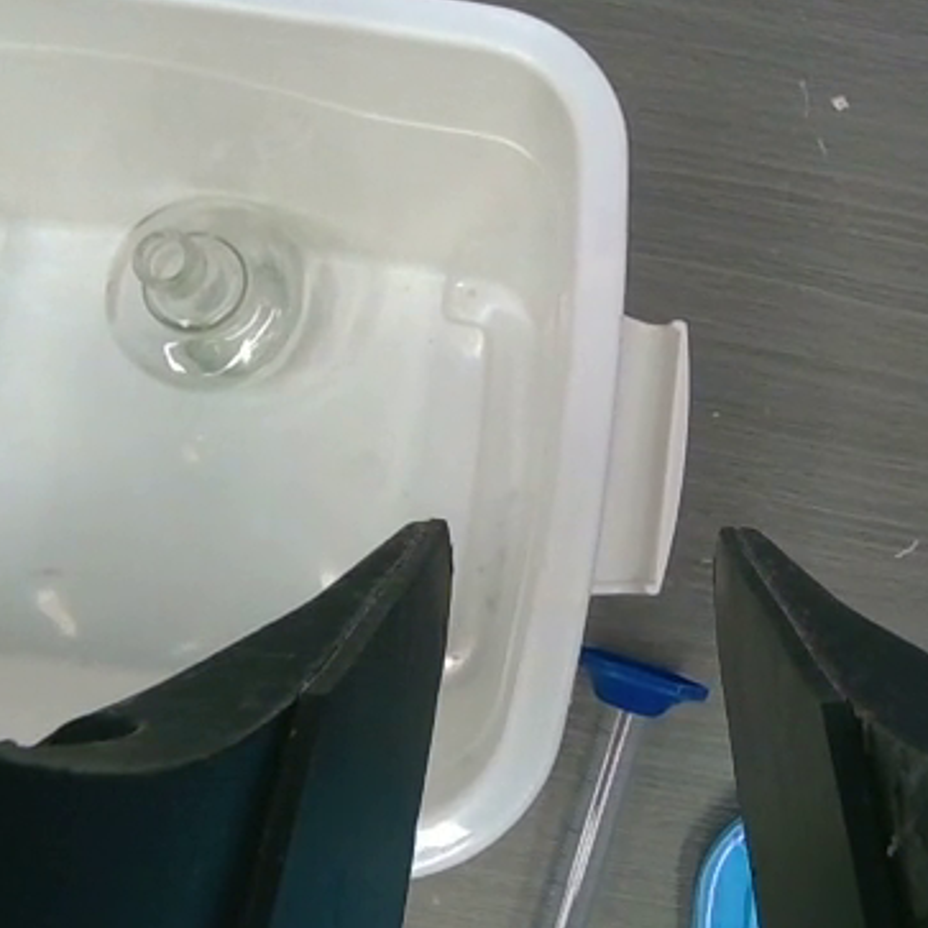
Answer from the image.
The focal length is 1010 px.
> In gripper-forward terms, how far away is the pipette near column 640, row 691 from the tips?
About 87 millimetres
> does the gripper need to shift right to line up with the pipette near column 640, row 691
(yes/no)
Yes
